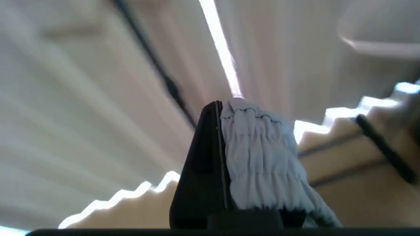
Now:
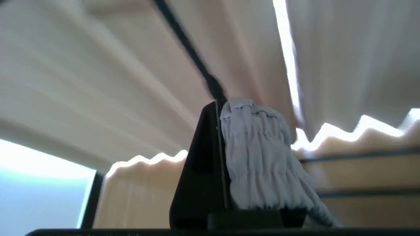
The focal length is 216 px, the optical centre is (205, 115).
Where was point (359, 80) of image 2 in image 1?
[286, 85]
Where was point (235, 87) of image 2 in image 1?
[188, 103]
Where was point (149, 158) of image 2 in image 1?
[108, 200]
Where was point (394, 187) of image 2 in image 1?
[334, 174]
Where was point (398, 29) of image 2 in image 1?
[301, 43]
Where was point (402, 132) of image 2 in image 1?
[328, 128]
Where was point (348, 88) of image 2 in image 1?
[280, 93]
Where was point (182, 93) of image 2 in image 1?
[139, 114]
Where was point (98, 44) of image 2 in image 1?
[50, 69]
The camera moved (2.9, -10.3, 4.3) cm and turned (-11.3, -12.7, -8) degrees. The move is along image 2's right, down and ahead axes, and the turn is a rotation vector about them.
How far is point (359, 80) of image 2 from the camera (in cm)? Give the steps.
Match in image 1: (286, 85)
Lens distortion: small
With the camera's turn undone = (286, 85) rotated by (11.3, 12.7, 8) degrees = (360, 51)
Parallax in y = 51 - 80 = -29 px
Pixels from centre = 51 - 115 = -64 px
Depth = (focal length * move down - pixels from centre * move ahead) / parallax = (216 * (-10.3) - (-64) * 4.3) / (-29) = (-2224.8 - (-275.2)) / (-29) = -1949.6 / (-29) = 67.2 cm
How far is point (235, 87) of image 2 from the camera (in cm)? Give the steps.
Match in image 1: (188, 103)
Lens distortion: small
With the camera's turn undone = (188, 103) rotated by (11.3, 12.7, 8) degrees = (241, 60)
Parallax in y = 60 - 87 = -27 px
Pixels from centre = 60 - 115 = -55 px
Depth = (focal length * move down - pixels from centre * move ahead) / parallax = (216 * (-10.3) - (-55) * 4.3) / (-27) = (-2224.8 - (-236.5)) / (-27) = -1988.3 / (-27) = 73.6 cm
